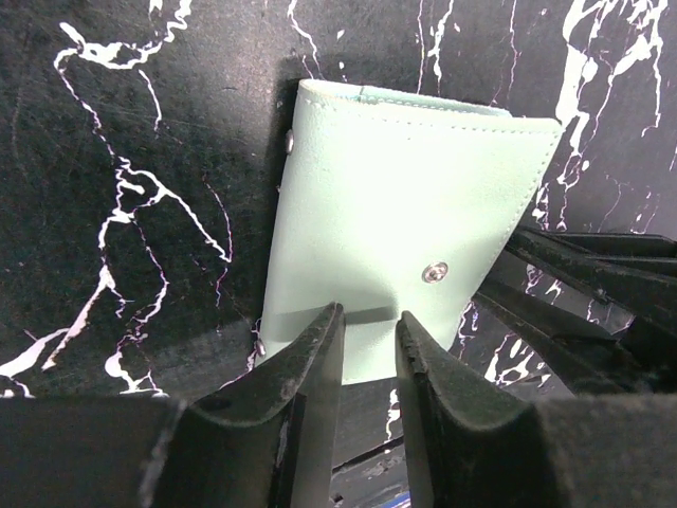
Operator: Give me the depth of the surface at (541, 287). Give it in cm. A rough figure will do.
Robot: 23 cm.
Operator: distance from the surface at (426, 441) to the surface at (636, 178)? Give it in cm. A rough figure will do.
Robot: 20 cm.
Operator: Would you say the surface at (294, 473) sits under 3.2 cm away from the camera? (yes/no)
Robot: No.
